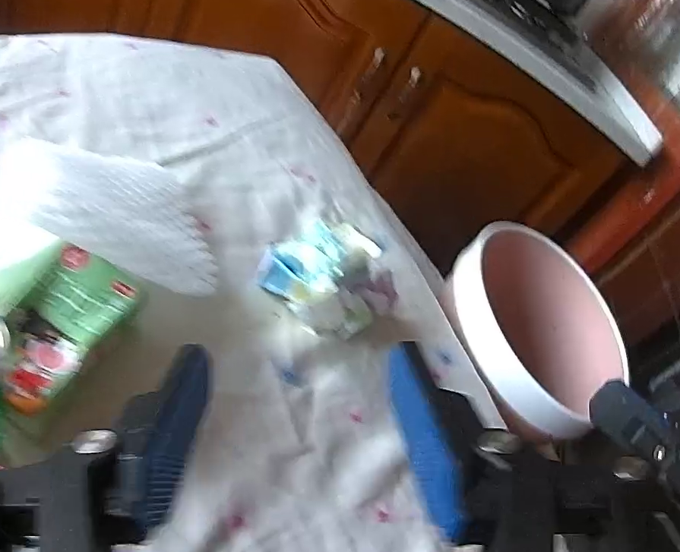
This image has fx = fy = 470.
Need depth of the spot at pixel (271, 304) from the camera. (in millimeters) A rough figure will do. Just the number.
269

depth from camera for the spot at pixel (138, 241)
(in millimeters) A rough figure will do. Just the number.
193

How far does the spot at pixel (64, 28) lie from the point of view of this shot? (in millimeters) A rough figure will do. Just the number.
751

